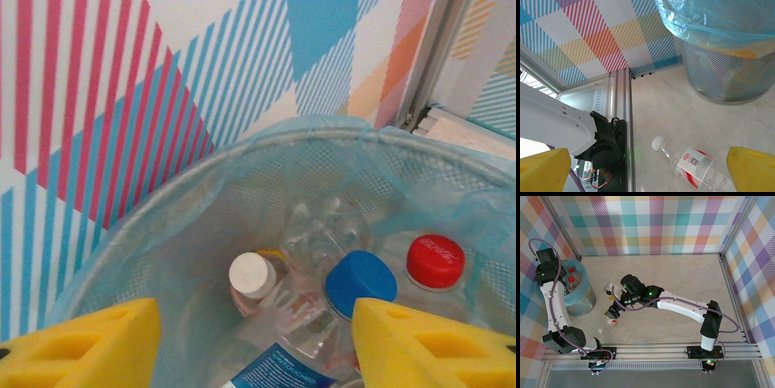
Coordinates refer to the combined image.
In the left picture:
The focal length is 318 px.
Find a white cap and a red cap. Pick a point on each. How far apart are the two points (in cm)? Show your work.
White cap: pixel (251, 276), depth ≈ 22.3 cm
Red cap: pixel (435, 260), depth ≈ 18.3 cm
Gap across the image ≈ 10.9 cm
Depth gap = 22.3 - 18.3 = 4.0 cm
Straight-line distance = √(gap across the image² + depth gap²) = √(10.9² + 4.0²) = 11.6 cm
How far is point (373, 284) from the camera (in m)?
0.15
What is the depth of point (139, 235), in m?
0.18
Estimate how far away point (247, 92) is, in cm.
21.5
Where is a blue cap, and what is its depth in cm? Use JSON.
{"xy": [360, 283], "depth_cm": 15.1}
